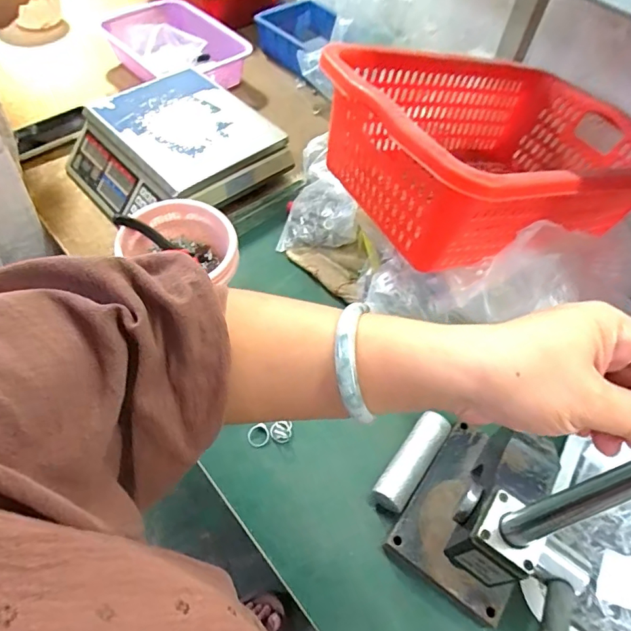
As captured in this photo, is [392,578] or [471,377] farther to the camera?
[392,578]

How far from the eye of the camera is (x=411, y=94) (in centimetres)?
67.6

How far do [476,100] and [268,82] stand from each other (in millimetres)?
489

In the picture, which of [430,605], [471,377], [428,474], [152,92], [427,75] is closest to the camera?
[471,377]

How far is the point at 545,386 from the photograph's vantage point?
0.20 meters

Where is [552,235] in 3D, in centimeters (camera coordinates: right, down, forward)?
(27.8, -9.4, 54.6)

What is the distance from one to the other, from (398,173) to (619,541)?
1.398 feet

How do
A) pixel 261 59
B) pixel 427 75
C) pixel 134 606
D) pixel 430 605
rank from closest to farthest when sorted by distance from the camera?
pixel 134 606 → pixel 430 605 → pixel 427 75 → pixel 261 59

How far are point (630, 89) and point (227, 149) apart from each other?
2.139 ft

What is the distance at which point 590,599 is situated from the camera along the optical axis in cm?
43.1

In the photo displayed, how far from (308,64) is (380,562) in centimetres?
94.4

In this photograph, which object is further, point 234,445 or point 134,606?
point 234,445

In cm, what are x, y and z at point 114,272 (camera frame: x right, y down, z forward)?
(-10.6, -2.2, 24.3)

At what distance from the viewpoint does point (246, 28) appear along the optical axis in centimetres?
124.1

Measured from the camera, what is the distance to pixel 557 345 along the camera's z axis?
207mm

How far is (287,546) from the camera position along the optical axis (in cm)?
50.6

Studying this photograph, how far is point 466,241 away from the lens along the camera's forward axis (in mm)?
519

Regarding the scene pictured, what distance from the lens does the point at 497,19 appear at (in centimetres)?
85.1

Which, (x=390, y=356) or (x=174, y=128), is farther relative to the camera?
(x=174, y=128)

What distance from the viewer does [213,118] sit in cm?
80.0

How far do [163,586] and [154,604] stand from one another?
11 mm

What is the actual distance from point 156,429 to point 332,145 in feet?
1.60

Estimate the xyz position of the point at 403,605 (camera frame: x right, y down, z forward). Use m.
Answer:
(0.092, 0.305, 0.482)
